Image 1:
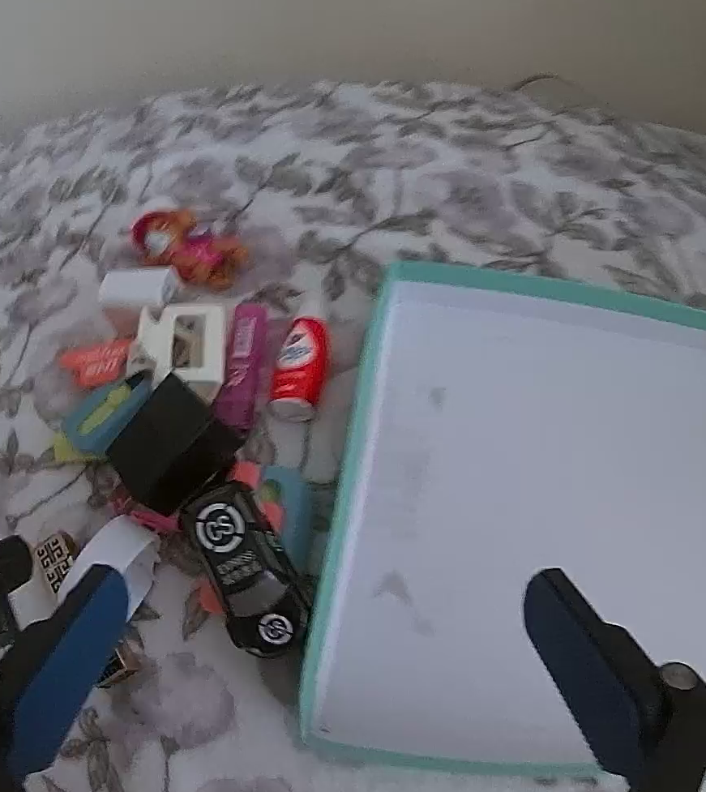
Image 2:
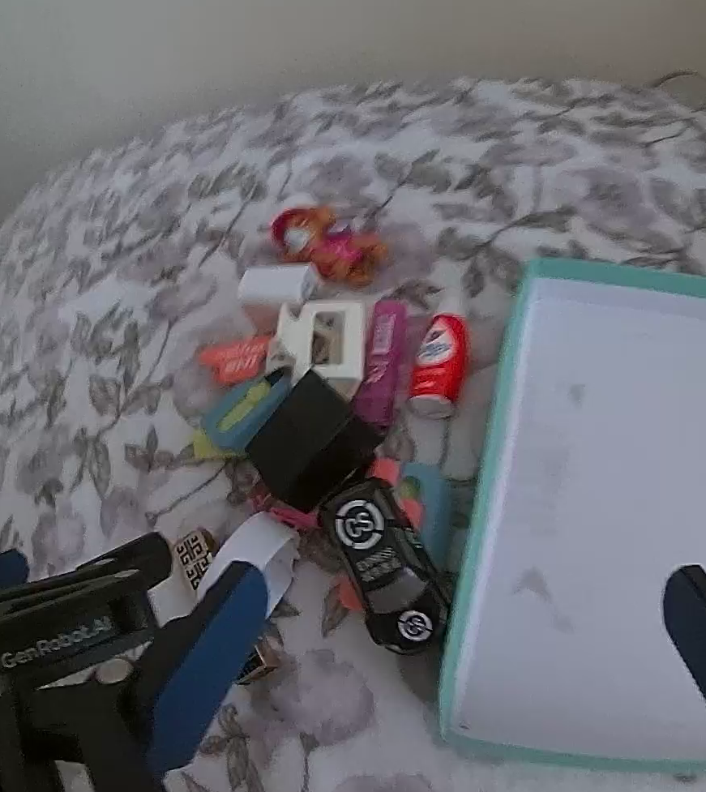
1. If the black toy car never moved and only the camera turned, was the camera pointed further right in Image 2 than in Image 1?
no
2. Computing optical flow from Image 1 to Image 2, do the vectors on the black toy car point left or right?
right
